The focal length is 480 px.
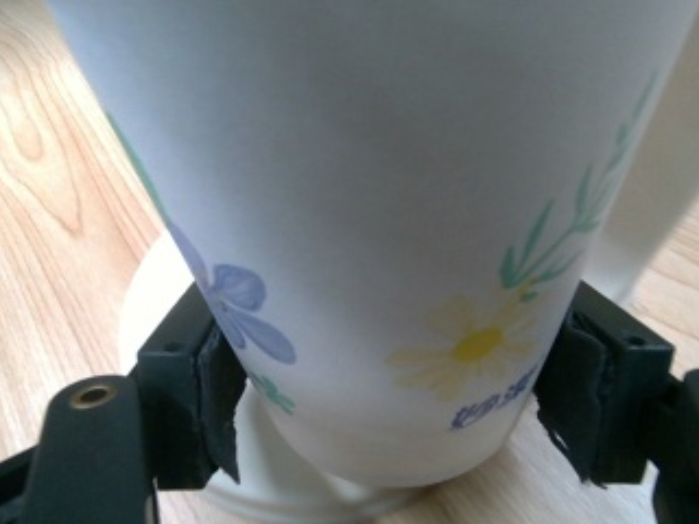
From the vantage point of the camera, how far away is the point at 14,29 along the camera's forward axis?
24.2 cm

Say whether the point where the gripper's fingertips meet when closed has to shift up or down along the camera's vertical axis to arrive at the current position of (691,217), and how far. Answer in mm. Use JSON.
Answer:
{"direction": "up", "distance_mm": 20}

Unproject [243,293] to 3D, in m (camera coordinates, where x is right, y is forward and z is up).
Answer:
(-0.012, 0.054, -0.004)

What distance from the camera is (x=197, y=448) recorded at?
70 mm

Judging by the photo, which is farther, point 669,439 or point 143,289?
point 143,289

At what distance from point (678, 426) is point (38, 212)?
18.5 cm

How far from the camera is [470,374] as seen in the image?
6.1 cm

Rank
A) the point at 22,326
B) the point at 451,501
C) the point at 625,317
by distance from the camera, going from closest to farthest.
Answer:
1. the point at 625,317
2. the point at 451,501
3. the point at 22,326

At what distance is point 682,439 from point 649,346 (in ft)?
0.04

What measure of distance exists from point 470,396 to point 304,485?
0.174 feet

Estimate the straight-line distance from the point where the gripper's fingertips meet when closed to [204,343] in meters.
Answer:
0.05

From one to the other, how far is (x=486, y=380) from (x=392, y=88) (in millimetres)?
44

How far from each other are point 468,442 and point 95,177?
0.16 metres

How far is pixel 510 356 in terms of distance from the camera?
0.203 feet

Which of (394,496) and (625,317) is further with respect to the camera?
(394,496)

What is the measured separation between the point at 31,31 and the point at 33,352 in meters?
0.20

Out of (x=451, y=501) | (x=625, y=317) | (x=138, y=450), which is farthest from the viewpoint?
(x=451, y=501)

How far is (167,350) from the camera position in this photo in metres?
0.07

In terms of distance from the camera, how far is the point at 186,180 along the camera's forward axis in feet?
0.14

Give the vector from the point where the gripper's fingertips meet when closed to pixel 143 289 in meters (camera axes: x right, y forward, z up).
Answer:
(-0.067, 0.025, -0.002)

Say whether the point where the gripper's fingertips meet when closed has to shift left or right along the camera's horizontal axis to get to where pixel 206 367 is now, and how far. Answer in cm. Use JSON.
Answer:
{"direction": "left", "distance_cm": 2.8}

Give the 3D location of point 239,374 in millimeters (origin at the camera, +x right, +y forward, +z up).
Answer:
(-20, 86, -20)

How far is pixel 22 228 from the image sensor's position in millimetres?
158

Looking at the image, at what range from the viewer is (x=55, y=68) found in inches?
8.56

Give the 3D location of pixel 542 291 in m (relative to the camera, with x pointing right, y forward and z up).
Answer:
(0.022, 0.055, -0.003)

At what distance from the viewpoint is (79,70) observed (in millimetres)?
215
